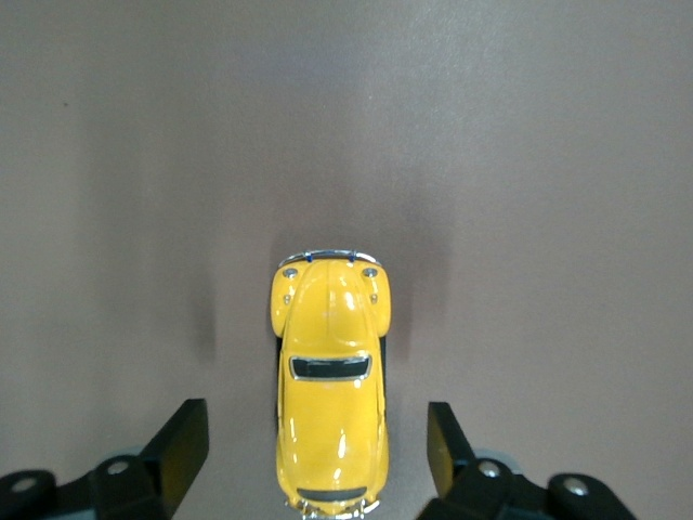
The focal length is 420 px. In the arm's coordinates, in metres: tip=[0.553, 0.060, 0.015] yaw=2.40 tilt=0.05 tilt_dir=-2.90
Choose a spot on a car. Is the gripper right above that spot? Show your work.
Car: pixel (330, 368)
Where the gripper would land: (321, 414)
Error right in the image ≈ 0.004 m
Error up in the image ≈ 0.022 m
Image right, in the arm's axes = (cos(yaw), sin(yaw)) = (cos(2.40), sin(2.40)) = (-0.737, 0.675)
Image up, in the arm's axes = (-sin(yaw), cos(yaw)) = (-0.675, -0.737)
Move = error right * image right + error up * image up = 0.004 * (-0.737, 0.675) + 0.022 * (-0.675, -0.737) = (-0.018, -0.014) m
Goal = tip + move = (0.553, 0.060) + (-0.018, -0.014) = (0.535, 0.046) m
Distance to move = sqrt((-0.018)^2 + (-0.014)^2) = 0.023 m
Lined up (within 0.02 m)? 0.023 >= 0.02, so no
